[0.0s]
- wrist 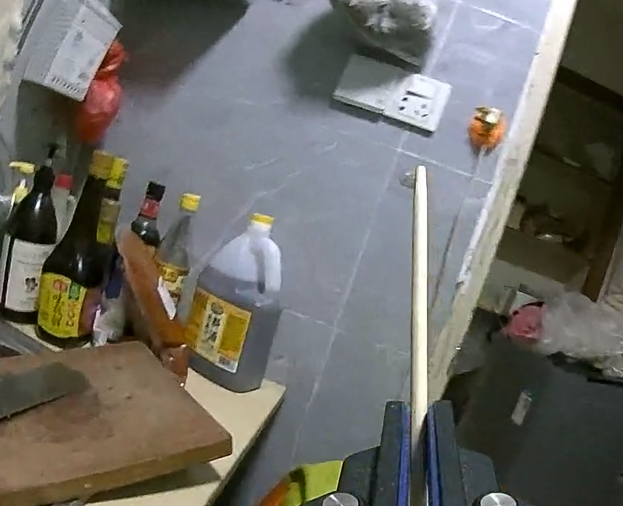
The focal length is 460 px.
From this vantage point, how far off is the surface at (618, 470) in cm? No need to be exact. around 98 centimeters
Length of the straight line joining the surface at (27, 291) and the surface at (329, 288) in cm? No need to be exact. around 48 centimeters
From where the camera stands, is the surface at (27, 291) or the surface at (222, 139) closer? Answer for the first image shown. the surface at (27, 291)
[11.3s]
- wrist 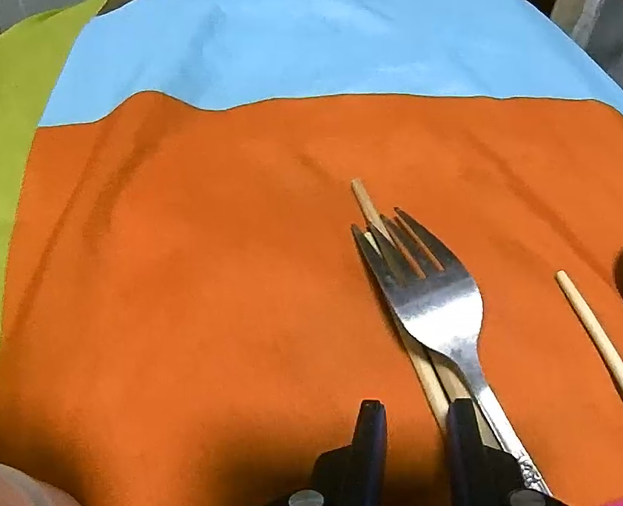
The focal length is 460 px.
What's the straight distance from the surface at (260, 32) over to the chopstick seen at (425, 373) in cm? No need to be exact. around 21 centimeters
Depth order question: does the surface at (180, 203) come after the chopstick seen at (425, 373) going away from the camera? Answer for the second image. yep
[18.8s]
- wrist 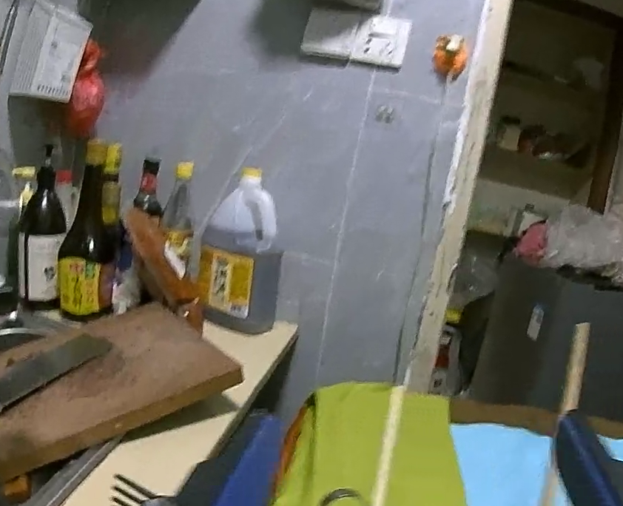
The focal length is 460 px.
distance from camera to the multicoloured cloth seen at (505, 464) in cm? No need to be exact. around 39 centimeters
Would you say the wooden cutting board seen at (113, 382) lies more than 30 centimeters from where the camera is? yep
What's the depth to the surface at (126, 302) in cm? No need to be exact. around 68 centimeters
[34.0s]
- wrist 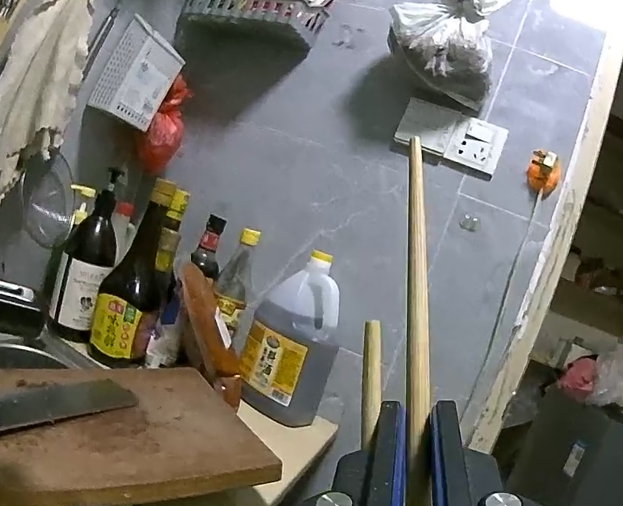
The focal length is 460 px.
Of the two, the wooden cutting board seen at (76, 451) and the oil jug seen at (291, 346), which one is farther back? the oil jug
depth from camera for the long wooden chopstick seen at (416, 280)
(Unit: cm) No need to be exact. around 15 centimeters
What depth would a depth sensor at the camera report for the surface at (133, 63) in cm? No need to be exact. around 64 centimeters
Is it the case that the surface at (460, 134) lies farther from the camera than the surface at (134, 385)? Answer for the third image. yep
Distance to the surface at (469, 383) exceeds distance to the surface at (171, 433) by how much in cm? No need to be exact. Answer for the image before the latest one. around 125 centimeters
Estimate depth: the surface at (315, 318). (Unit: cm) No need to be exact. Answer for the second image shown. around 14 centimeters
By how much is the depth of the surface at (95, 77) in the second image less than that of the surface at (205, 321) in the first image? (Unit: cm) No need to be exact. 44 centimeters
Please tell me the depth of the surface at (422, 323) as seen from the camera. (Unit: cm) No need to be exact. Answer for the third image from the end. around 13 centimeters
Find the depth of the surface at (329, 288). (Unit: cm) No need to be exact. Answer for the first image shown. around 72 centimeters
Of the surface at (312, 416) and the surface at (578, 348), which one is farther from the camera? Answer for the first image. the surface at (578, 348)
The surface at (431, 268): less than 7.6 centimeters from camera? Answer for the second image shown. nope
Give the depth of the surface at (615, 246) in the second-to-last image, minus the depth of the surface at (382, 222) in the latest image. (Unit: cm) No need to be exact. 38 centimeters
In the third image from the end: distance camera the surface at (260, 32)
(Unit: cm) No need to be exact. around 24 centimeters
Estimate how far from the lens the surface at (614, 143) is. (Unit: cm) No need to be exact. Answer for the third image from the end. around 19 centimeters
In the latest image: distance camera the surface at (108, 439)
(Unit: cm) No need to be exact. around 37 centimeters
